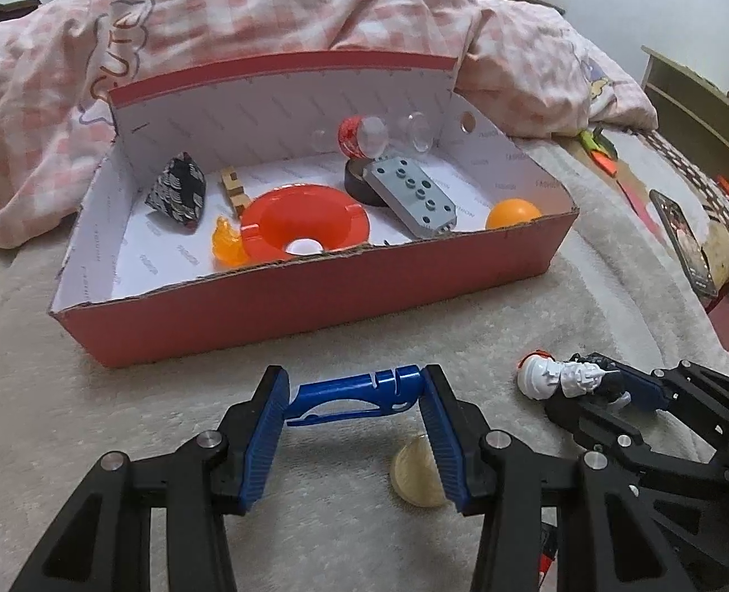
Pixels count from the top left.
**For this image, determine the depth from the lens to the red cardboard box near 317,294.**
0.145 m

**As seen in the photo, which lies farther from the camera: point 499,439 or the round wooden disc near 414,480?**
the round wooden disc near 414,480

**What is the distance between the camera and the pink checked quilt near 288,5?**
0.206 m

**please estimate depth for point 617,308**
0.194 m

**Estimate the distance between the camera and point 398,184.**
0.214 m

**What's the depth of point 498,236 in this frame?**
0.155 m

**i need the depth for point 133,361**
0.139 m

